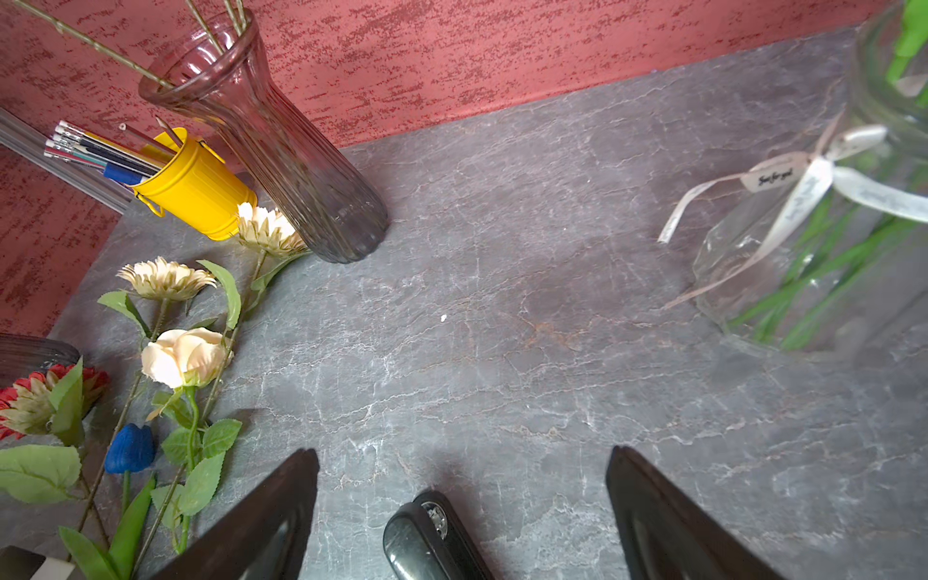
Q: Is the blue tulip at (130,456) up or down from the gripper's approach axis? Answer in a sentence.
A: To aim directly at the blue tulip at (130,456), the end effector must shift, in its own frame, down.
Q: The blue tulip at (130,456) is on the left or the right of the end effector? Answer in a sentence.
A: To grasp the blue tulip at (130,456), the jaws have to slide left.
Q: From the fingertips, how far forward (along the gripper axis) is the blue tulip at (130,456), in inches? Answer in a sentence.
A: The forward offset of the blue tulip at (130,456) from the gripper's fingertips along the tool axis is 6.4 inches.
